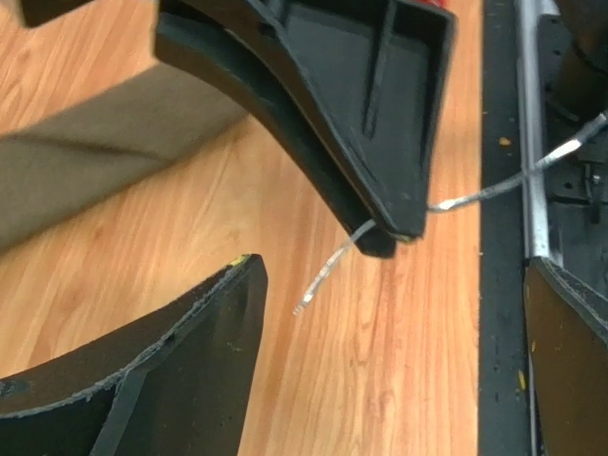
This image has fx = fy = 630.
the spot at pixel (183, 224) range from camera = 45 centimeters.
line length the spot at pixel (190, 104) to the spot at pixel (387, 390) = 25 centimeters.
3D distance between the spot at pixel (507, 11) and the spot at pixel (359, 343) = 35 centimeters.
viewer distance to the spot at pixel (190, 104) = 47 centimeters.
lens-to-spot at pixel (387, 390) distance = 39 centimeters.
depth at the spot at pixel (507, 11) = 56 centimeters.
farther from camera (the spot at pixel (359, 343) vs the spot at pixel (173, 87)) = The spot at pixel (173, 87).
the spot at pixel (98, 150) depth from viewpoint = 46 centimeters.
